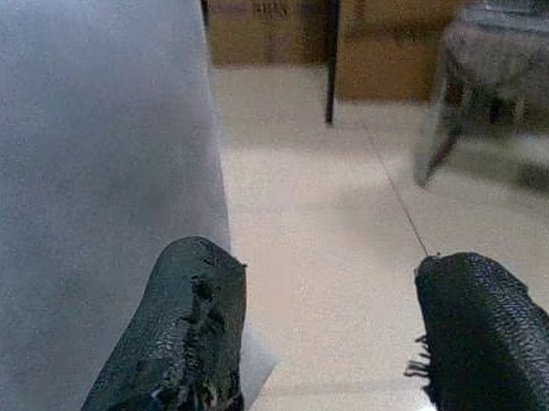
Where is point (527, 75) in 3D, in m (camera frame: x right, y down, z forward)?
(0.522, -0.266, 1.064)

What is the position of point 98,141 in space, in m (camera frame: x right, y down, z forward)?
(-0.099, -0.036, 0.298)

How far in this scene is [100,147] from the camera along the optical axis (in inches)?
11.79

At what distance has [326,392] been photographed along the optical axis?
81.4cm

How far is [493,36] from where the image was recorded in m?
1.10

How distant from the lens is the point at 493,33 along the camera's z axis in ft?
3.61

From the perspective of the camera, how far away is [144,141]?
1.054 ft

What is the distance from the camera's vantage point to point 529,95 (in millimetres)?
1082

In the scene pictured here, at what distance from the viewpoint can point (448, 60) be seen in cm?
114.2

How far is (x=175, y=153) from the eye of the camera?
13.58 inches

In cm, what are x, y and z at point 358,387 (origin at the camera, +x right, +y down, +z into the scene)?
(13.3, 29.0, 81.9)

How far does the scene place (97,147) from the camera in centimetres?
29.8
